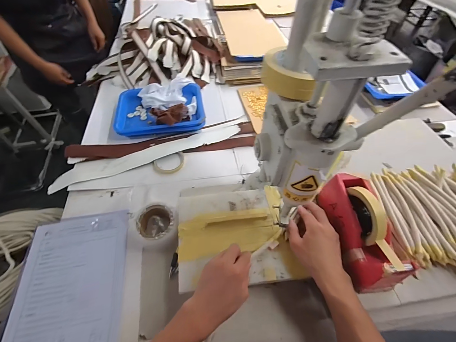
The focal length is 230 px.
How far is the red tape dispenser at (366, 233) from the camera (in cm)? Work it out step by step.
Edges: (330, 178), (393, 288)
Real size ≈ 23.4 cm
Apparent size = √((393 - 330)² + (288 - 178)²) = 127 px
Depth = focal length × real size / apparent size = 230 × 23.4 / 127 = 42.4 cm
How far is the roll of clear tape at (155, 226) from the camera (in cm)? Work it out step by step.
Edges: (155, 203), (155, 249)
Real size ≈ 10.6 cm
Apparent size = 249 - 203 = 46 px
Depth = focal length × real size / apparent size = 230 × 10.6 / 46 = 53.0 cm
